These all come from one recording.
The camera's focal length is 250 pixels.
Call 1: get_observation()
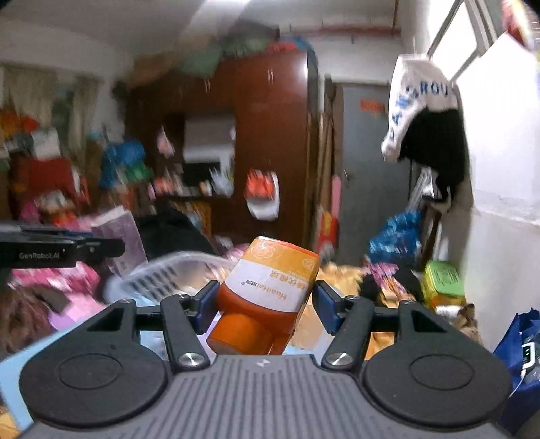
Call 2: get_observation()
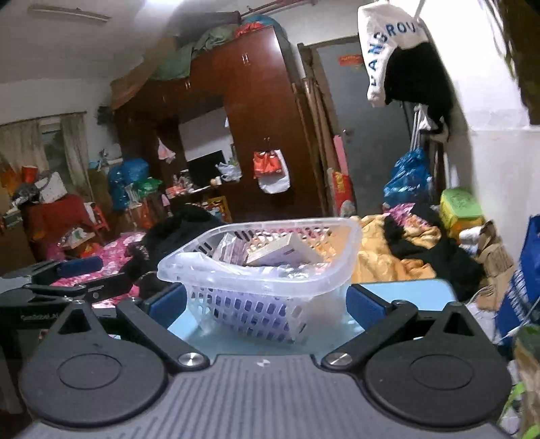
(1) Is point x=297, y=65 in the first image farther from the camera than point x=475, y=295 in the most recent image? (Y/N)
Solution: Y
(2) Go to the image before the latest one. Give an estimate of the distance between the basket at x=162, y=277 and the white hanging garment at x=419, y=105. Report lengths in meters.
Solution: 1.21
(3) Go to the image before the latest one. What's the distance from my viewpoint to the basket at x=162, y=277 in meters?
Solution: 0.36
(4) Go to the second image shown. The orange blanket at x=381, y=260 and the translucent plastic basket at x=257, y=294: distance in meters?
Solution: 0.61
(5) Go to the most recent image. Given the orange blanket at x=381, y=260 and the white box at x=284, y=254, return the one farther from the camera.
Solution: orange blanket
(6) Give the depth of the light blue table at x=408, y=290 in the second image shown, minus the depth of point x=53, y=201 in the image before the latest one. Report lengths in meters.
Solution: -1.70
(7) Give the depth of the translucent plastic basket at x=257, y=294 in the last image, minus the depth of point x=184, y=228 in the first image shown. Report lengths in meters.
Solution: -1.23
